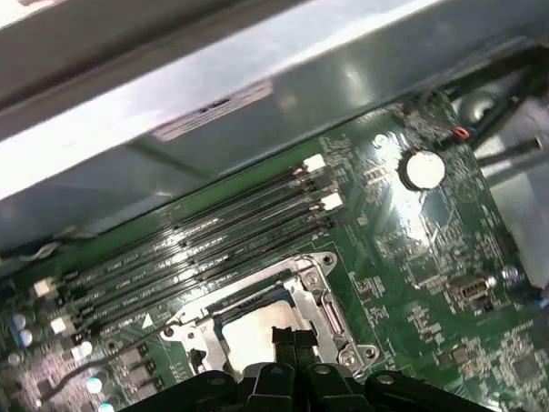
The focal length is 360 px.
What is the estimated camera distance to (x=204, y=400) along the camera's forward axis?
0.099 meters

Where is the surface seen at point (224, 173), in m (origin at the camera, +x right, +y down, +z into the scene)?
(-0.026, -0.017, 0.189)

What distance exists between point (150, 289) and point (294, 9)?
0.179 m

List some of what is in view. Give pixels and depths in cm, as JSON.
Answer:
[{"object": "cpu", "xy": [255, 334], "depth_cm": 18.9}]

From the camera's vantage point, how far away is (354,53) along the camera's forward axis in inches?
3.69

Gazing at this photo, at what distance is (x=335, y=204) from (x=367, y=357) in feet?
0.290

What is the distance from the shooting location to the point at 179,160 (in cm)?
12.2

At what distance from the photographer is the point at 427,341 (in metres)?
0.198

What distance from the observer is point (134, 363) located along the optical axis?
192mm

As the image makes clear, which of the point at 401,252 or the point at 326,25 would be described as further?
the point at 401,252

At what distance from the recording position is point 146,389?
0.623 feet

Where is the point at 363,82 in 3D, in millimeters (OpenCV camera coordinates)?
(33, -46, 133)

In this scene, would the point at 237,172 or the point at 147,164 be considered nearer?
the point at 147,164

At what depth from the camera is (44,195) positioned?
106 mm

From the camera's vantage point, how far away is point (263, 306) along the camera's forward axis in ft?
0.625

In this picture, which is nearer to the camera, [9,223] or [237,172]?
[9,223]

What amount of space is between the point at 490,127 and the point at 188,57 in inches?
8.34

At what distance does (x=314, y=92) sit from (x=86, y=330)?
0.545ft
